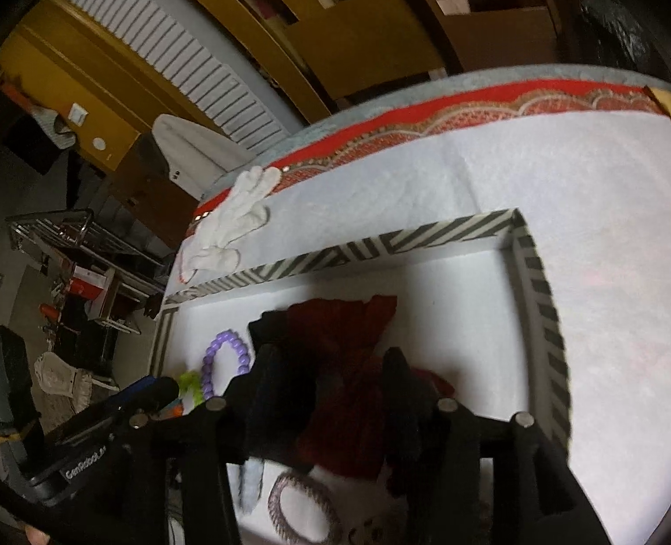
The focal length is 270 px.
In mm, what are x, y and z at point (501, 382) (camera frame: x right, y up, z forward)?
(88, -57, 114)

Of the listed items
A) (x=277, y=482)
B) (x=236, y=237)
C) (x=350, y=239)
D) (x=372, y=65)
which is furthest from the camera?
(x=372, y=65)

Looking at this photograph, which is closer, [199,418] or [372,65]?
[199,418]

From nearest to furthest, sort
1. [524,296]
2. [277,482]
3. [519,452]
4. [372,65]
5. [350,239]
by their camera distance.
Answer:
[519,452] → [524,296] → [277,482] → [350,239] → [372,65]

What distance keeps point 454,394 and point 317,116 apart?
0.886m

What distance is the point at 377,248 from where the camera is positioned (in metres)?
0.160

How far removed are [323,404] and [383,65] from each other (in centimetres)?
76.0

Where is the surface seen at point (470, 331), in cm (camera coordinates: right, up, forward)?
(7.6, -3.2, 13.5)

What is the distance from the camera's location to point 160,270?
1899mm

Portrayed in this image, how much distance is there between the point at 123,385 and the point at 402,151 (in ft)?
9.812

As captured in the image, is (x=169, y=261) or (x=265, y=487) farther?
(x=169, y=261)

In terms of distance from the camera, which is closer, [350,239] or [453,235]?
[453,235]

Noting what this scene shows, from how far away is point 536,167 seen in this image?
15.5 cm

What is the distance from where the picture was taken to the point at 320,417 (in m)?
0.124

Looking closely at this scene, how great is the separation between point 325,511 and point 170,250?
93.53 inches

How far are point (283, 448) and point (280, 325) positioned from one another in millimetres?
79

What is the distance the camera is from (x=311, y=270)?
7.36 inches

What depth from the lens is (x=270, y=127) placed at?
819 millimetres

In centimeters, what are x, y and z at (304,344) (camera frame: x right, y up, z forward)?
(-1.8, -4.1, 15.2)

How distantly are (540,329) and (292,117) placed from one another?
3.413 feet

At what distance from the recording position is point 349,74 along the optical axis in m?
0.589

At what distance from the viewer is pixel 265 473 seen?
5.94 inches

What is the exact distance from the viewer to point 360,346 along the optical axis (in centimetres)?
14.6
